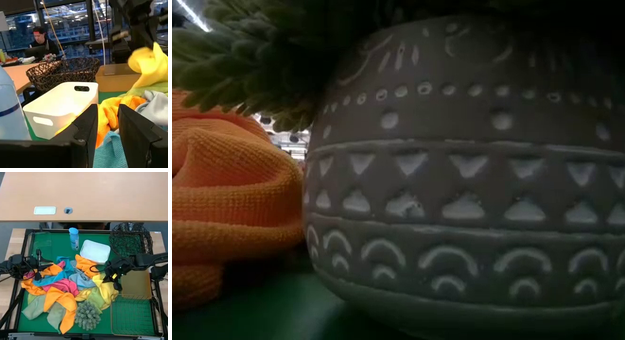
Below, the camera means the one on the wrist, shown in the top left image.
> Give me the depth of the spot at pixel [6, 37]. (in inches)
About 142.9 in
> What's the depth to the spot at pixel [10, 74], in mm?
About 1077 mm
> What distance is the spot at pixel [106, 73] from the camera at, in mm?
About 744 mm
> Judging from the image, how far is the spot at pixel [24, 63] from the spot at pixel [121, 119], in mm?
About 2302 mm
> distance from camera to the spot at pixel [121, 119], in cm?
About 9.2 cm
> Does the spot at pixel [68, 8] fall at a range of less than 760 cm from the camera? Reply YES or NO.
YES
